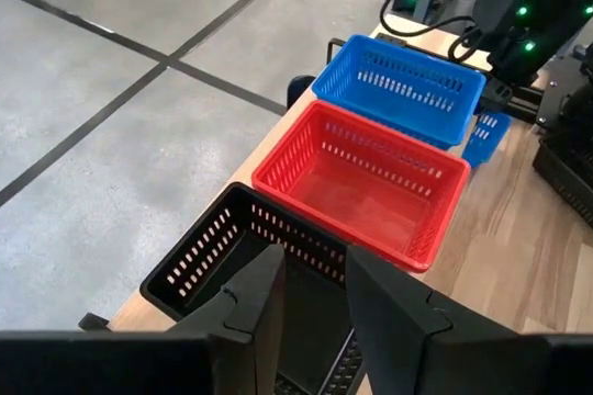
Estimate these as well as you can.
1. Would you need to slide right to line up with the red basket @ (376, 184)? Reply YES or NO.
YES.
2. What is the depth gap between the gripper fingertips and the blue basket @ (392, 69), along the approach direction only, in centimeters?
Roughly 41.0 centimeters.
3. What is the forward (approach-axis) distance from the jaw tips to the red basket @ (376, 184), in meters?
Roughly 0.264 meters.
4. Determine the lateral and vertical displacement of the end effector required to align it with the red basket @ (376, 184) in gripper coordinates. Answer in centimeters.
Right 8.1 centimeters; down 5.8 centimeters.
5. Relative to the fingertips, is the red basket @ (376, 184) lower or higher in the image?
Higher.
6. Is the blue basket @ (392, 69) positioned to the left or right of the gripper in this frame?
Right.
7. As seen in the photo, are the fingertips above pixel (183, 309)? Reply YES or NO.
YES.
